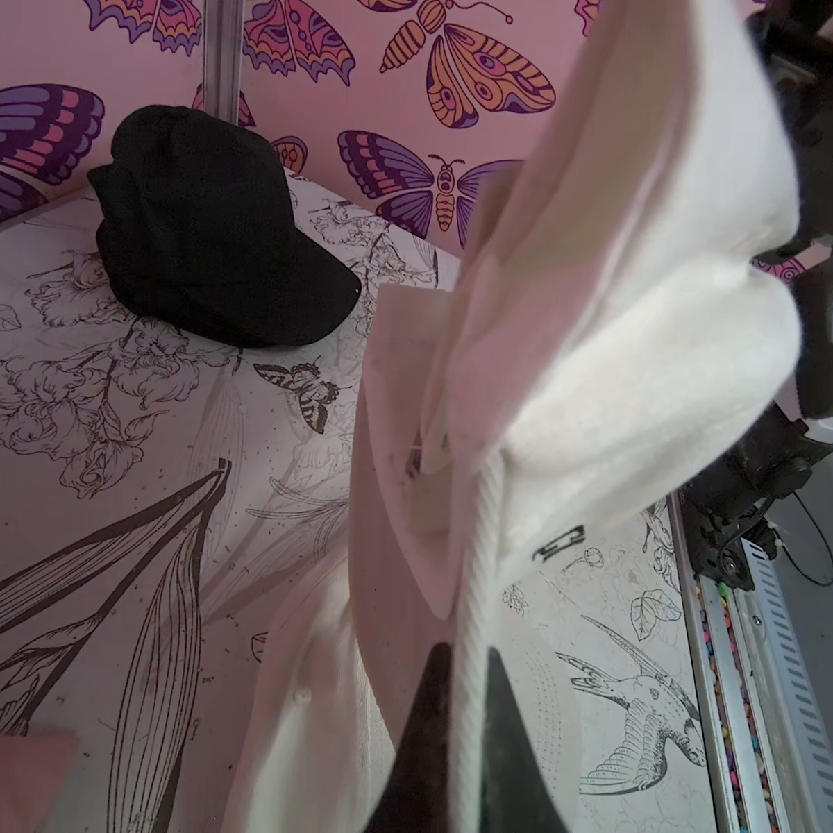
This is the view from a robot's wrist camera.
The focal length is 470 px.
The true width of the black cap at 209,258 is 172 millimetres.
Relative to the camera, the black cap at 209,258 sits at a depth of 395 millimetres.
